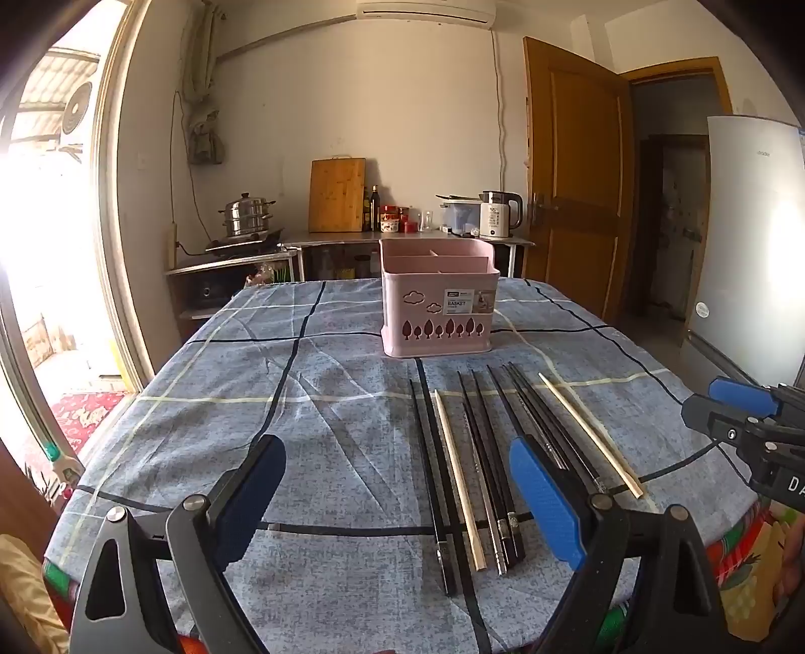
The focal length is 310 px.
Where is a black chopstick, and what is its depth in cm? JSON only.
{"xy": [496, 457], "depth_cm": 24.1}
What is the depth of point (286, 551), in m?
0.162
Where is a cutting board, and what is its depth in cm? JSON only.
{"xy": [336, 180], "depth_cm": 150.4}
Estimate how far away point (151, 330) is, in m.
1.135
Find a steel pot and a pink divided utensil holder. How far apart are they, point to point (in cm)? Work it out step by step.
Steel pot: at (247, 214), depth ≈ 129.1 cm
Pink divided utensil holder: at (440, 284), depth ≈ 36.4 cm
Offset in the image plane ≈ 100.0 cm
Depth offset = 129.1 − 36.4 = 92.7 cm
Distance = √(offset in the image plane² + depth offset²) = √(100.0² + 92.7²) = 136.4 cm
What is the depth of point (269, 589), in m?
0.135
